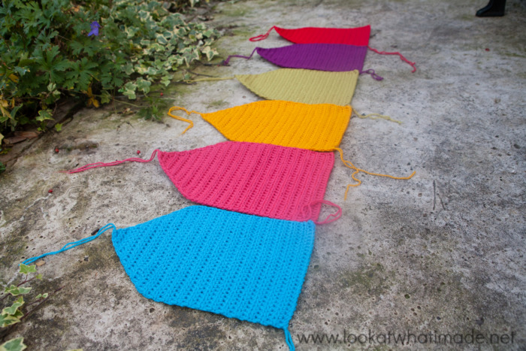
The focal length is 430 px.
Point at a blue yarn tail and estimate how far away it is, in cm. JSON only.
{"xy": [73, 243], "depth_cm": 48.2}
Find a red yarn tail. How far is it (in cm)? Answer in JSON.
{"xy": [110, 164], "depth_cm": 57.6}
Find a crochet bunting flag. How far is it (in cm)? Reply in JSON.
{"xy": [250, 177], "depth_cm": 54.5}
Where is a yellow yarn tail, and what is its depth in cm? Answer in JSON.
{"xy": [360, 170], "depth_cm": 54.8}
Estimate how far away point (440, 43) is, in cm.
80.4
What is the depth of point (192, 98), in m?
0.71
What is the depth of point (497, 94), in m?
0.65
